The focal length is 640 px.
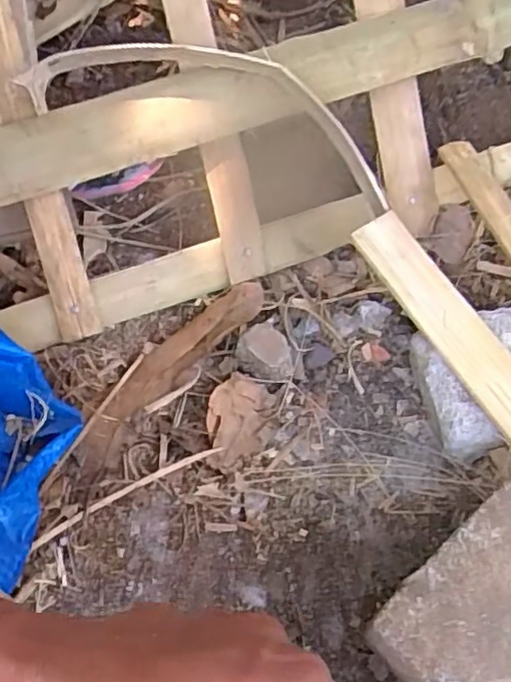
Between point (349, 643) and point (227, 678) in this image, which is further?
point (349, 643)

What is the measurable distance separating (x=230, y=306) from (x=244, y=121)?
111 mm

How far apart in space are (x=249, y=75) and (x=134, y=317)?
0.16m

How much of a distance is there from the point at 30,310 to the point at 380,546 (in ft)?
0.83

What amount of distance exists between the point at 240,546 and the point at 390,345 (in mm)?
157

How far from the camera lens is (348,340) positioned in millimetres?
408

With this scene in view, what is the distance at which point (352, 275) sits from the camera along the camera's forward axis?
42.8cm

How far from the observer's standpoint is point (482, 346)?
348 mm

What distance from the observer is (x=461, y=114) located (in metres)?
0.49

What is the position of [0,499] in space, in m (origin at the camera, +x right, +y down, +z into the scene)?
(-0.120, 0.075, 0.294)

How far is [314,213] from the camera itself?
422mm

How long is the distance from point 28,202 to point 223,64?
13.9 centimetres

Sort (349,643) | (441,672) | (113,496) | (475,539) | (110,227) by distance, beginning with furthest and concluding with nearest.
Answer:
(110,227) > (113,496) > (349,643) > (475,539) > (441,672)

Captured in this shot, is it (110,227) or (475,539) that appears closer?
(475,539)

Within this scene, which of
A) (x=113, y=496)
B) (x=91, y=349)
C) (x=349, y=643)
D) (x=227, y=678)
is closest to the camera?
(x=227, y=678)

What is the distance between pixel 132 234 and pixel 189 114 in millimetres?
96

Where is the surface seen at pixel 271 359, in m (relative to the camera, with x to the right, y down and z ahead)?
(0.009, 0.011, 0.377)

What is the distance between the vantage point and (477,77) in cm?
50.8

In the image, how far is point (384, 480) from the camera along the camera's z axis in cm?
36.3

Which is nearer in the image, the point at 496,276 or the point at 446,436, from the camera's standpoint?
the point at 446,436

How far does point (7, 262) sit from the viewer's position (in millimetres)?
427

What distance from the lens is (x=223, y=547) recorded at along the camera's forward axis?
34.4 cm

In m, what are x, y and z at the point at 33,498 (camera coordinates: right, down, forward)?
(-0.106, 0.075, 0.298)
